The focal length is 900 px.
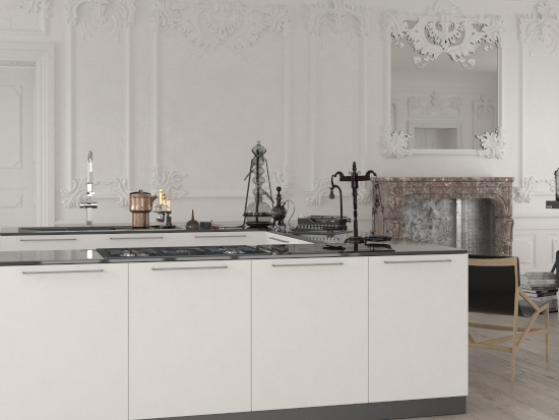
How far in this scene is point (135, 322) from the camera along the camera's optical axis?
4.39 m

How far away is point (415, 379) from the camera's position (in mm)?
4822

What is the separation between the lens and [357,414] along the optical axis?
4752 mm

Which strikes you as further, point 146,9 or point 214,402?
point 146,9

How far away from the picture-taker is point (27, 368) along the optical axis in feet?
14.0

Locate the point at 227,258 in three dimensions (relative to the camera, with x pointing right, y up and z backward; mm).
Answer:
(-263, -243, -4513)

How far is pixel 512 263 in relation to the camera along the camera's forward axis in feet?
18.7

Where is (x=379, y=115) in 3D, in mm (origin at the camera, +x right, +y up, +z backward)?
(1119, 1060, -10046)

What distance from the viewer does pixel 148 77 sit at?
9300 mm

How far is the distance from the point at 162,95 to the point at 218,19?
3.31 feet

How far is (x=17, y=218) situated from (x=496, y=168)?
214 inches

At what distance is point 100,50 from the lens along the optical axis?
9141mm

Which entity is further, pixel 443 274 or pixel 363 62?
pixel 363 62

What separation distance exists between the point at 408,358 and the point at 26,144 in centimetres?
599

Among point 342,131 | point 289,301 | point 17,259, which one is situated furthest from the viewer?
point 342,131

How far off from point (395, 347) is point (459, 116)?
6003mm

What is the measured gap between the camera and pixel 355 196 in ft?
18.0

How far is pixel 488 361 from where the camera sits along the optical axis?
6266 millimetres

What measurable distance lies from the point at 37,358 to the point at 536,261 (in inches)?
301

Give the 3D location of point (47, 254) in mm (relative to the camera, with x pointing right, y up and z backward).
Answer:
(-1184, -227, -4567)

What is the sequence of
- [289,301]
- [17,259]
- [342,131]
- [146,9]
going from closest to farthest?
[17,259], [289,301], [146,9], [342,131]

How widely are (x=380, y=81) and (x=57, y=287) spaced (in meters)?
6.42
